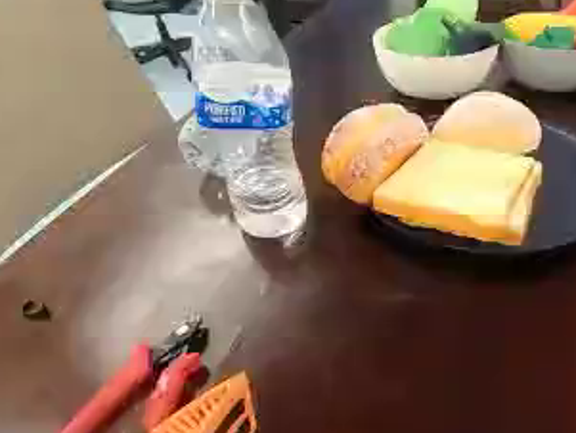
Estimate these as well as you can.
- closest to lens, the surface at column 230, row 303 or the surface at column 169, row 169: The surface at column 230, row 303.
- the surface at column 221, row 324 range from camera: 338 mm.
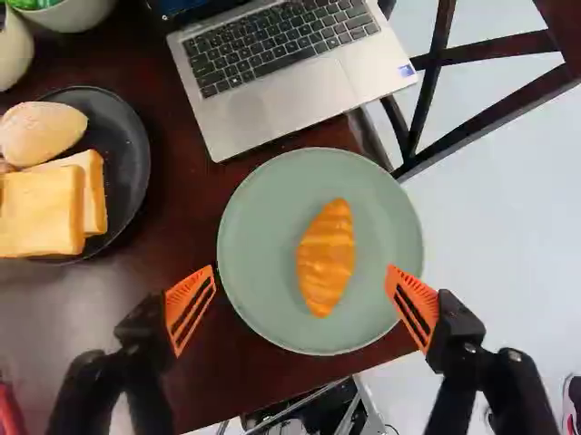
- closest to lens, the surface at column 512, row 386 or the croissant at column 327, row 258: The surface at column 512, row 386.
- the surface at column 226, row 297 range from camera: 275 mm.
